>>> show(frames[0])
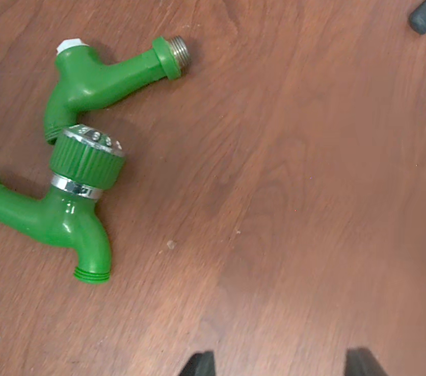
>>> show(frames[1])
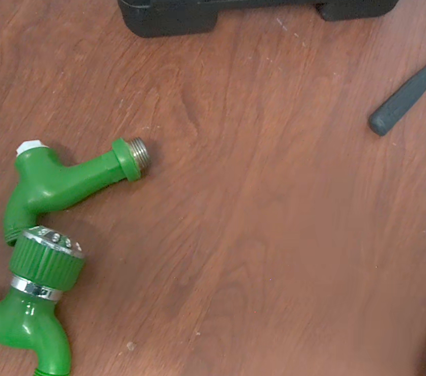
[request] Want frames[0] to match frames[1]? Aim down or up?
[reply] Up.
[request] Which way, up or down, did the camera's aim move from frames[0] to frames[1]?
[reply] Up.
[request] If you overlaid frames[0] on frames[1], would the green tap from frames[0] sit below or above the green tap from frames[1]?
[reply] Above.
